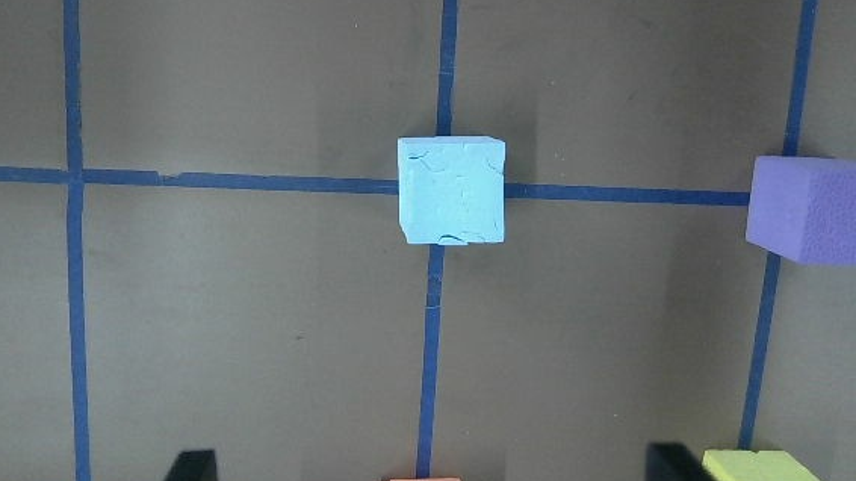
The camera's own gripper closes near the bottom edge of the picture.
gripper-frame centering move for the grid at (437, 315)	right 1.2 inches, down 2.1 inches
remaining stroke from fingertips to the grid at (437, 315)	12.9 inches
